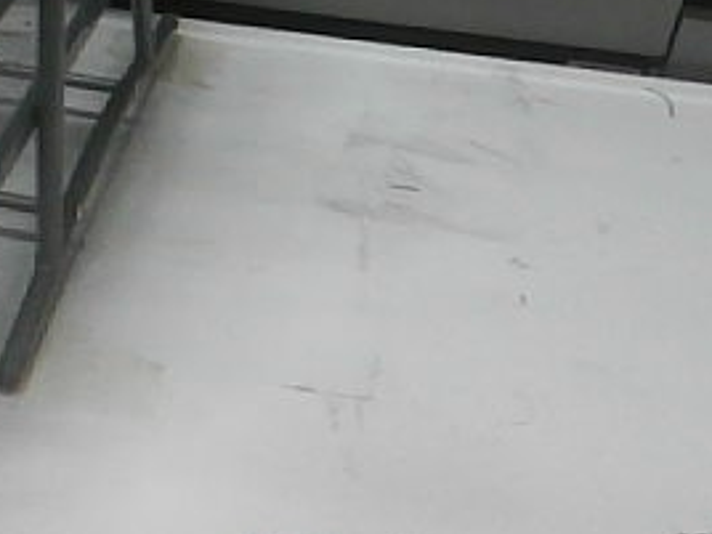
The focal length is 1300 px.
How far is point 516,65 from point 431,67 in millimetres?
45

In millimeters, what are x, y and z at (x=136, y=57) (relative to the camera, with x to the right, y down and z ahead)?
(-103, -99, 614)

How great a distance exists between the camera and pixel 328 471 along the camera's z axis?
45.0cm

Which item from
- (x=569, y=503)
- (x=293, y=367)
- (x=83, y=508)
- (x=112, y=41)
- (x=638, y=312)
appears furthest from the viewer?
(x=112, y=41)

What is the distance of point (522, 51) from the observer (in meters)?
0.693

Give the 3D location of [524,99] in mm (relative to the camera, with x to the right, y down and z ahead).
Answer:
(82, -82, 662)

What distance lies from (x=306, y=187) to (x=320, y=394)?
0.134 metres

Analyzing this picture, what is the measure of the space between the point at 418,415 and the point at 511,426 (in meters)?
0.033

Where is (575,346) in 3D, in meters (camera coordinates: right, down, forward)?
(0.084, 0.031, 0.519)

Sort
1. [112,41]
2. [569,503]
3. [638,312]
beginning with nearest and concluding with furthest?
1. [569,503]
2. [638,312]
3. [112,41]

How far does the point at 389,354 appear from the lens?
503 millimetres

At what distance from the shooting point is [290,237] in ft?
1.816

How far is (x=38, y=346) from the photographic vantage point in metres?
0.477

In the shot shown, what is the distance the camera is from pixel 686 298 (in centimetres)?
55.2

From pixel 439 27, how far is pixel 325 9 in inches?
2.33

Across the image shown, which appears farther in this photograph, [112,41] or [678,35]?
[678,35]

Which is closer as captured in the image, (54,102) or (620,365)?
(54,102)

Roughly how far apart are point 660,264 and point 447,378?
0.124 metres

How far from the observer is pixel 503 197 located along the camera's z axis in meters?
0.594

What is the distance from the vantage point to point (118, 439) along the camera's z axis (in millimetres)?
448

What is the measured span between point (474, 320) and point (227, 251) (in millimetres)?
105

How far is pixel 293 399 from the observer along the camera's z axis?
476mm

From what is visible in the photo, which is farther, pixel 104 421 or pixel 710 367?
pixel 710 367
